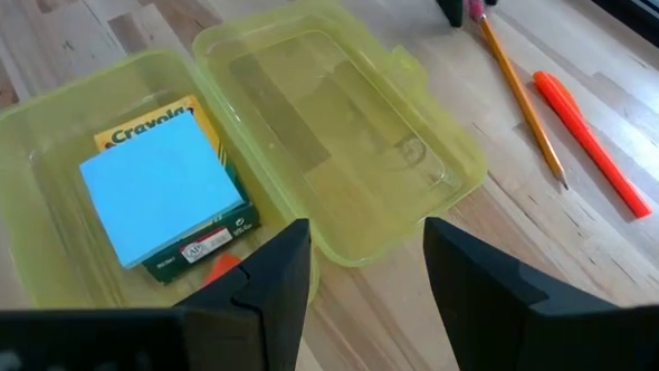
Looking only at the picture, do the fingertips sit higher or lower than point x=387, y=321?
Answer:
higher
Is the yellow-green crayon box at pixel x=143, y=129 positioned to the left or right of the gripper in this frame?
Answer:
left
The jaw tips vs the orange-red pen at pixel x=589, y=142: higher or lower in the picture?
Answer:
lower
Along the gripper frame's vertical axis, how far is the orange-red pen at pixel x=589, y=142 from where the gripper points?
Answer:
2.3 cm down
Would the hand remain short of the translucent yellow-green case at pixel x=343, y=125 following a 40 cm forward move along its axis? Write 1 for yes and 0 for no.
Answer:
0
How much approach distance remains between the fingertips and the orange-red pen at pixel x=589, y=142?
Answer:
18.1 cm
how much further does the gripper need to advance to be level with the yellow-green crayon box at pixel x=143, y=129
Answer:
14.5 cm
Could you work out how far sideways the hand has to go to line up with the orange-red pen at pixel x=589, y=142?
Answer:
19.0 cm to the right
